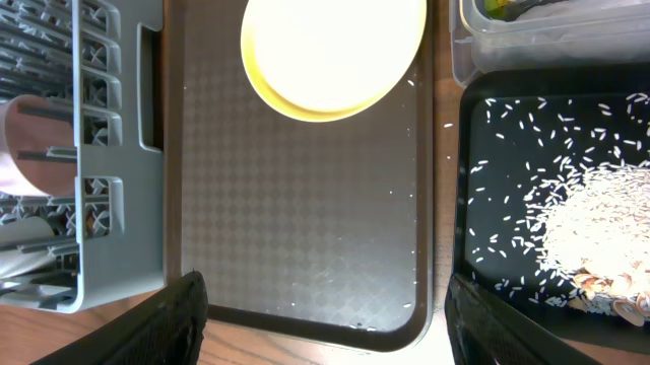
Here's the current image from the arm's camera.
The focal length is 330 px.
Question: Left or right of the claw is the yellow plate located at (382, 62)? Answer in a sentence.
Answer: The side of the gripper that the yellow plate located at (382, 62) is on is the right.

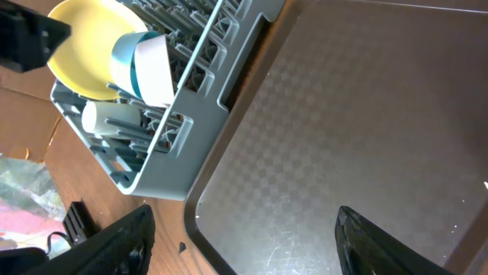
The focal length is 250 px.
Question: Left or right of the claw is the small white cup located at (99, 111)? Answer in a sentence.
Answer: The side of the gripper that the small white cup located at (99, 111) is on is the left.

